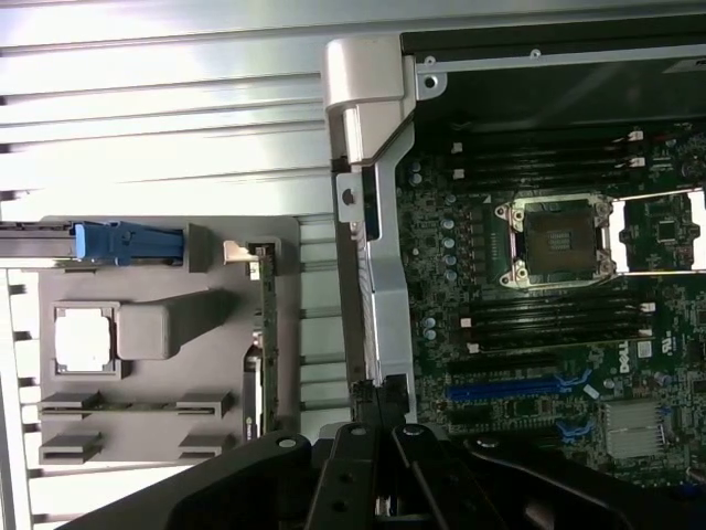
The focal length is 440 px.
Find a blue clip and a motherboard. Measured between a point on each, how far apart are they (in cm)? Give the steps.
Blue clip: at (118, 242), depth ≈ 23.0 cm
Motherboard: at (553, 245), depth ≈ 35.1 cm
Gap in the image plane ≈ 28.7 cm
Depth gap = 35.1 - 23.0 = 12.1 cm
Straight-line distance = sqrt(gap in the image plane^2 + depth gap^2) = sqrt(28.7^2 + 12.1^2) = 31.1 cm
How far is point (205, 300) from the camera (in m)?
0.314
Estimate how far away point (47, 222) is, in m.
0.215
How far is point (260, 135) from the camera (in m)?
0.365
